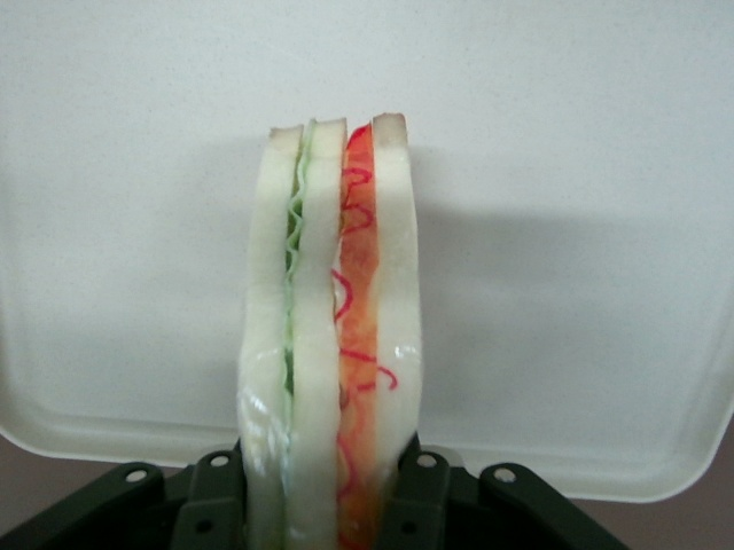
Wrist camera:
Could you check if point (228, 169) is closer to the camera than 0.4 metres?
yes
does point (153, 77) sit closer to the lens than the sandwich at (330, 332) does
no
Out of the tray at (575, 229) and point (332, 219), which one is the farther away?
the tray at (575, 229)
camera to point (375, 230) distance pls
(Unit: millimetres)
125 millimetres
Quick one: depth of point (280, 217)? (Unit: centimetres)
12.8 centimetres
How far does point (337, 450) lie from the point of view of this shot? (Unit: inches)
4.4 inches
